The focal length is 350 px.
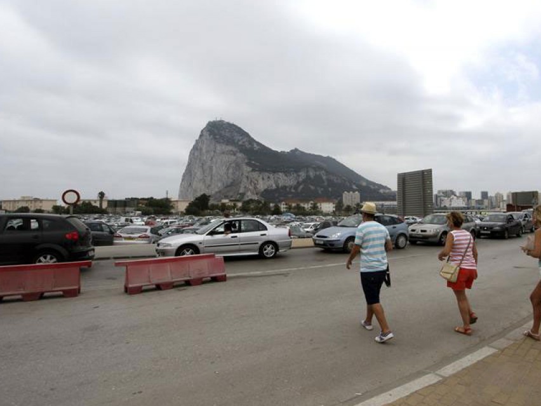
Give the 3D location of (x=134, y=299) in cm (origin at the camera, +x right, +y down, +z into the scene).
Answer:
(-267, 190, 690)

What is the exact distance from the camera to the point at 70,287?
23.8ft

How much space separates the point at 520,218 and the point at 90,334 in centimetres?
2763

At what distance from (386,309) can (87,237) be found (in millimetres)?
8356

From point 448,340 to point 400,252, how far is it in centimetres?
1004

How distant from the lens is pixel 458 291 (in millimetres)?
4702

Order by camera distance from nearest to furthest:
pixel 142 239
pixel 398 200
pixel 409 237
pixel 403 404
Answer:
pixel 403 404 → pixel 409 237 → pixel 142 239 → pixel 398 200

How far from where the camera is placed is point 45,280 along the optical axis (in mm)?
7105

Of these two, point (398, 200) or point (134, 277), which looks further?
point (398, 200)

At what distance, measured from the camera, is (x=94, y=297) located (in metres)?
7.13

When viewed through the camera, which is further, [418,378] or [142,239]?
[142,239]

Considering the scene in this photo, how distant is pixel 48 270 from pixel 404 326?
22.4 ft

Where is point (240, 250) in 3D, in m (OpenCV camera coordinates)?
(-1.02, 1.62, 11.84)

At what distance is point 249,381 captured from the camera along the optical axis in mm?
3488

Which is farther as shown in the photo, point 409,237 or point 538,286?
point 409,237

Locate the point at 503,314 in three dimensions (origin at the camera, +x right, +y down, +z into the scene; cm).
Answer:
(393, 187, 583)

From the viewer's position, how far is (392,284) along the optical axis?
26.5 feet

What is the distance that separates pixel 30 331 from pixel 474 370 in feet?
19.0

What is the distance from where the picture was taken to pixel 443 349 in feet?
14.2

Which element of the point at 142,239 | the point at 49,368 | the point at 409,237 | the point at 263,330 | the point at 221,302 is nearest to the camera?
the point at 49,368

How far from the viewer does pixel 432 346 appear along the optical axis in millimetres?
4410

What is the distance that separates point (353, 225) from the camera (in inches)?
556

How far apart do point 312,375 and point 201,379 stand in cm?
114
